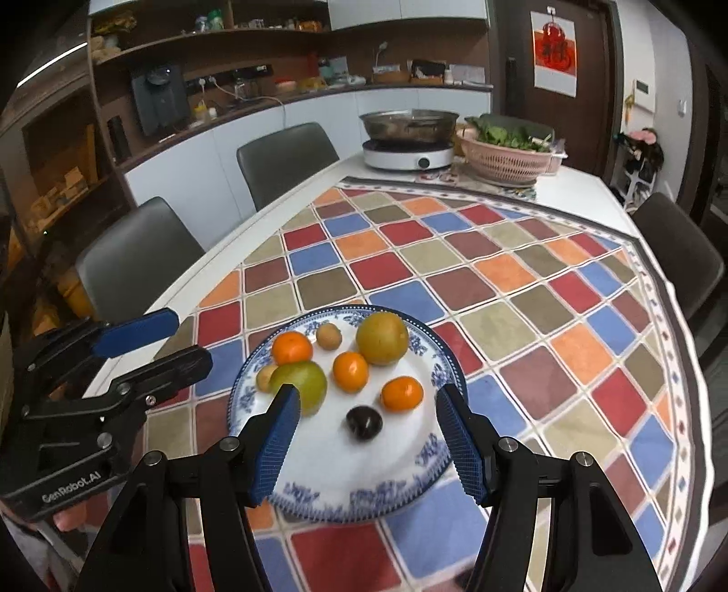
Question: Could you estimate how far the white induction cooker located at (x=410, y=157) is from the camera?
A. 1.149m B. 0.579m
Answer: B

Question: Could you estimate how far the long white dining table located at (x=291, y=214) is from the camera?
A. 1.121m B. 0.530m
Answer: B

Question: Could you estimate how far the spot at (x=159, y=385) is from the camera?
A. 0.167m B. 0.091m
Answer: B

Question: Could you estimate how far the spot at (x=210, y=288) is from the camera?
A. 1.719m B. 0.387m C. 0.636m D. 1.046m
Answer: B

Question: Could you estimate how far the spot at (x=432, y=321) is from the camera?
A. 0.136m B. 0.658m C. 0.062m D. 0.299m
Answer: D

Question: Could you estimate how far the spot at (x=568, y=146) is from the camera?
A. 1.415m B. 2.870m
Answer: A

